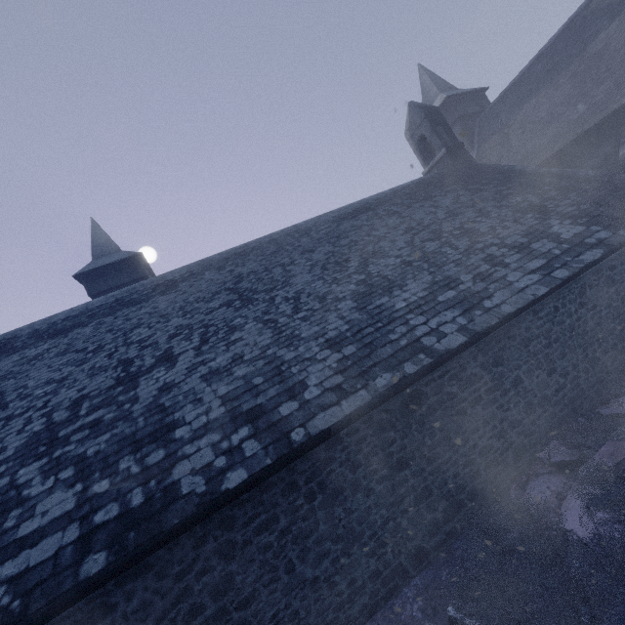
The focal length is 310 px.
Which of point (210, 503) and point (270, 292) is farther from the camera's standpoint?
point (270, 292)

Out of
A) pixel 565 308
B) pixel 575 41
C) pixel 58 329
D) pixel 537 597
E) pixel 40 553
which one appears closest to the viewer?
pixel 537 597

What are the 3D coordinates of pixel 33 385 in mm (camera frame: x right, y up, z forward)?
(-6991, -1824, 7836)

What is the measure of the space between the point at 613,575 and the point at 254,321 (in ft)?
24.0

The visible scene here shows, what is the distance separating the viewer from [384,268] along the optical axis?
30.2 ft

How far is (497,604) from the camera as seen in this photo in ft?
13.2

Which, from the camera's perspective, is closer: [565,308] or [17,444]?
[17,444]

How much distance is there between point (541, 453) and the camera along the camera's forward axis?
20.9 feet

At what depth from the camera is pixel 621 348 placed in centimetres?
764

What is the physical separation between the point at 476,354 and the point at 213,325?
252 inches

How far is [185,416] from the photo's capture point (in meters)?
6.00

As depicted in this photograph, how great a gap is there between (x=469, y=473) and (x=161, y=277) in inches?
434

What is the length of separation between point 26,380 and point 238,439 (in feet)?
21.9

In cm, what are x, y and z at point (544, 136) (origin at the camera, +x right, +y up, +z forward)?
(1262, 959, 1700)

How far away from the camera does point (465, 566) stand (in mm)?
4652

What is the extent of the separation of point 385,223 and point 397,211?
122cm

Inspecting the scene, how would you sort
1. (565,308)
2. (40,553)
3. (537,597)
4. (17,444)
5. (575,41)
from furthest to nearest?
1. (575,41)
2. (565,308)
3. (17,444)
4. (40,553)
5. (537,597)

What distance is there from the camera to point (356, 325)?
7.32 m

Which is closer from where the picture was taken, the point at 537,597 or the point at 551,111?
the point at 537,597

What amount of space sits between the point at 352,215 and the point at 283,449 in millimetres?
10663

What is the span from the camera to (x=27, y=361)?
8844 millimetres

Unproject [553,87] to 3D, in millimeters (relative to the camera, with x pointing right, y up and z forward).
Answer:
(13143, 12290, 17062)

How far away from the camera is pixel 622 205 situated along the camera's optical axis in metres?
9.26
